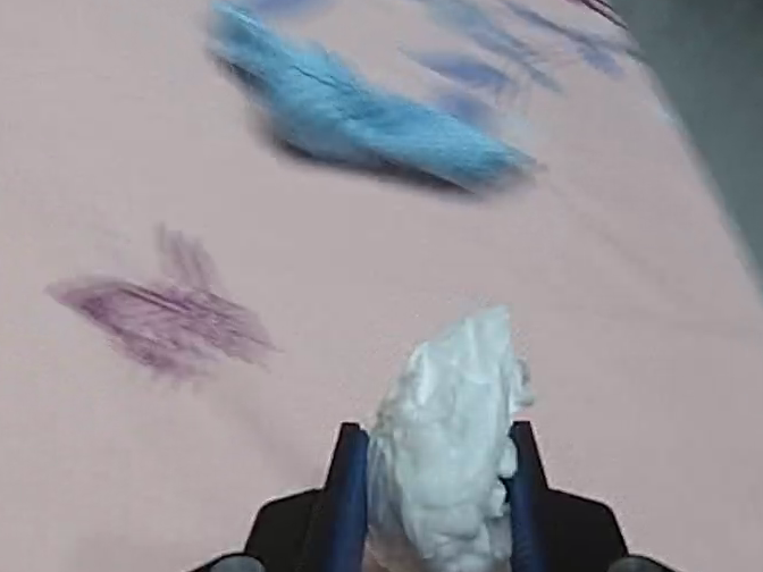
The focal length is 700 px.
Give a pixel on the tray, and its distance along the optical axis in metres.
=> I can't find the tray in this picture.
Give the pixel coordinates of a crumpled white tissue.
=> 452,459
Point to a blue cloth, then give the depth in metres.
=> 360,103, 0.25 metres
